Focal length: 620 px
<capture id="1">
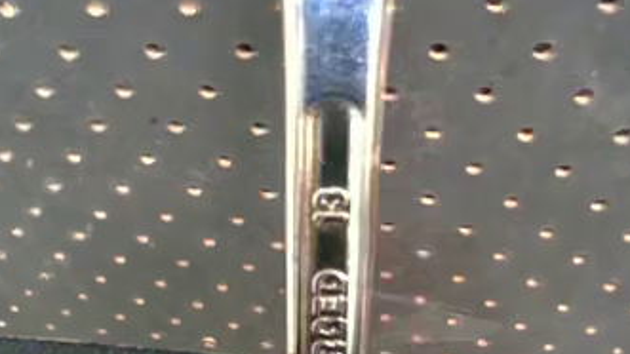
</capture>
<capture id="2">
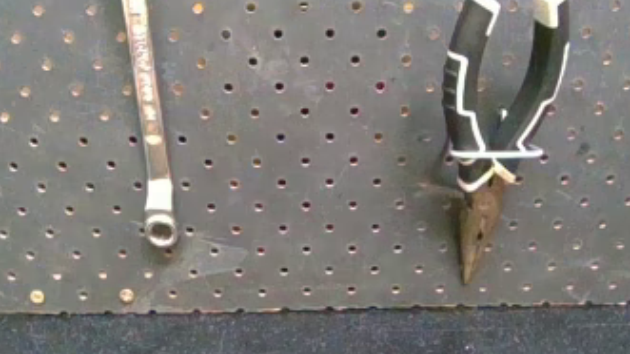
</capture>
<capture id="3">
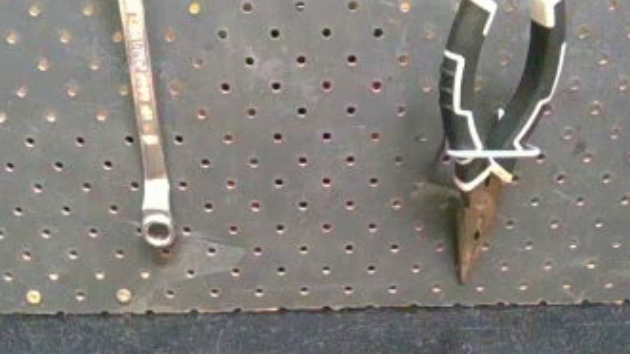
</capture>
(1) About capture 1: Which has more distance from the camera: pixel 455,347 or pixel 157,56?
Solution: pixel 455,347
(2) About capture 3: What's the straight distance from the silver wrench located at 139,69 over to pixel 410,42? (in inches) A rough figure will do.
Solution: approximately 5 in
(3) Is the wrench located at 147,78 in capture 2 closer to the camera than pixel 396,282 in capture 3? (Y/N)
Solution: Y
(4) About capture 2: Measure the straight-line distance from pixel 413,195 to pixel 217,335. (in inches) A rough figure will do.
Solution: approximately 5 in
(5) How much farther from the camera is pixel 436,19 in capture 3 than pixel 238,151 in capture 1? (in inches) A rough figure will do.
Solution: 5 in
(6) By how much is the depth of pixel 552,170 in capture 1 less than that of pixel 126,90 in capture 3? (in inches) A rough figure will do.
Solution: 5 in
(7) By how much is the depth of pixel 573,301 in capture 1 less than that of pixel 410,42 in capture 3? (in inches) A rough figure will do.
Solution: 4 in
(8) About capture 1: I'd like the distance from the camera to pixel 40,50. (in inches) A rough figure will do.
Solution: approximately 7 in
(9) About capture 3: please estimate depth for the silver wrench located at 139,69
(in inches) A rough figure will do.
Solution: approximately 12 in
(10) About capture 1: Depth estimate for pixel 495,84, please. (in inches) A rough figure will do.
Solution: approximately 7 in
